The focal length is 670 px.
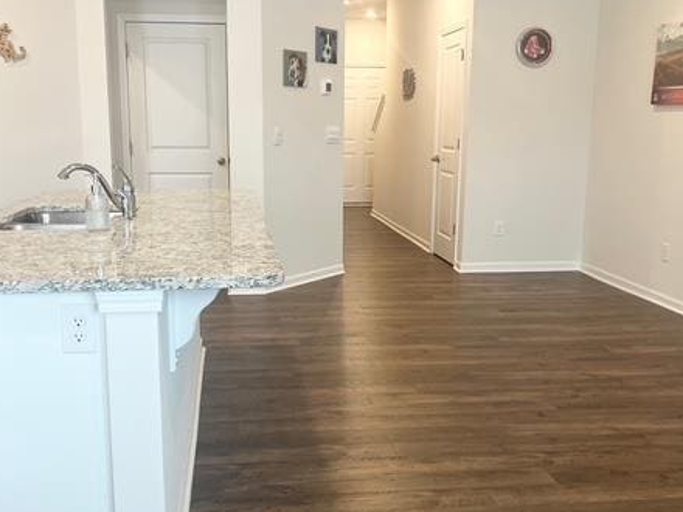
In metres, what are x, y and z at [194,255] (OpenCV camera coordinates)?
(-0.35, 0.00, 1.60)

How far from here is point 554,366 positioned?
3.47 m

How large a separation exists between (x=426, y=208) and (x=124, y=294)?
5513 millimetres

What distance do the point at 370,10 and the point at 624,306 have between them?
19.9ft

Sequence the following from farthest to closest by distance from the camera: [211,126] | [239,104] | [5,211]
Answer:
1. [211,126]
2. [239,104]
3. [5,211]

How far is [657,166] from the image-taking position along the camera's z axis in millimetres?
4733

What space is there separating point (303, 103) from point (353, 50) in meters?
5.24

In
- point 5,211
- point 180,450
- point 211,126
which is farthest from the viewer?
point 211,126

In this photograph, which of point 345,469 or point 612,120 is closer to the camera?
point 345,469

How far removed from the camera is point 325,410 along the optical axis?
2891 mm

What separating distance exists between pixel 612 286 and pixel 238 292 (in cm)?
287

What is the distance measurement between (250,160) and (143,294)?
3370 millimetres

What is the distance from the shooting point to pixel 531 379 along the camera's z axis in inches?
130

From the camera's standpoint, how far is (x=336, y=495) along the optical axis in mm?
2228

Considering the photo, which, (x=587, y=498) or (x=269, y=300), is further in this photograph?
(x=269, y=300)

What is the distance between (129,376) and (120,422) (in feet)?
0.38

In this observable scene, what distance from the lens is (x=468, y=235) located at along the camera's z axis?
223 inches

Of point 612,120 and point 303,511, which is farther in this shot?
point 612,120

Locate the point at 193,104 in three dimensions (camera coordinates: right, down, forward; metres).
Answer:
(-1.23, -1.25, 5.46)

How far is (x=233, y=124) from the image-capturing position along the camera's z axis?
4.64m

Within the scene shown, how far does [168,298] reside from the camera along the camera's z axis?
162 cm

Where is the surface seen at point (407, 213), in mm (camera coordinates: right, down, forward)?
(731, -476, 7495)

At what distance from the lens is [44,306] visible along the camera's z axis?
1.45 metres
